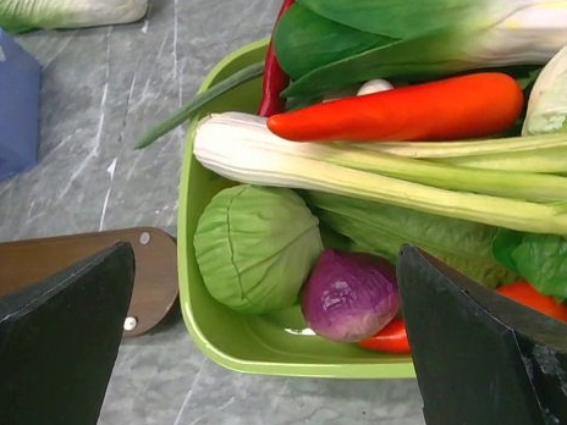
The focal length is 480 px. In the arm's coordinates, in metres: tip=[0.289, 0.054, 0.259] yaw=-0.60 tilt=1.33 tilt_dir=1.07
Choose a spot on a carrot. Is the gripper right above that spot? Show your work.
Carrot: pixel (475, 105)
Spot straight below the gripper: (389, 344)
Gap right in the image ≈ 0.079 m
Gap up in the image ≈ 0.144 m
Image right, in the arm's axes = (cos(yaw), sin(yaw)) = (cos(-0.60), sin(-0.60)) = (0.825, -0.565)
Image up, in the arm's axes = (-sin(yaw), cos(yaw)) = (0.565, 0.825)
Move = gap right × image right + gap up × image up = 0.079 × (0.825, -0.565) + 0.144 × (0.565, 0.825) = (0.147, 0.074) m
New position = tip + move = (0.289, 0.054) + (0.147, 0.074) = (0.436, 0.128) m
Length of the move = √(0.147² + 0.074²) = 0.165 m
Lined up (within 0.02 m)? 0.165 ≥ 0.02, so no
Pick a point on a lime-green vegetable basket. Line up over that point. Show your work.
Lime-green vegetable basket: pixel (259, 345)
Spot straight below the gripper: (389, 344)
Gap right in the image ≈ -0.100 m
Gap up in the image ≈ 0.004 m
Image right, in the arm's axes = (cos(yaw), sin(yaw)) = (cos(-0.60), sin(-0.60)) = (0.825, -0.565)
Image up, in the arm's axes = (-sin(yaw), cos(yaw)) = (0.565, 0.825)
Move = gap right × image right + gap up × image up = -0.100 × (0.825, -0.565) + 0.004 × (0.565, 0.825) = (-0.080, 0.060) m
New position = tip + move = (0.289, 0.054) + (-0.080, 0.060) = (0.209, 0.114) m
Length of the move = √((-0.080)² + 0.060²) = 0.100 m
Lined up already (within 0.02 m)? 0.100 ≥ 0.02, so no
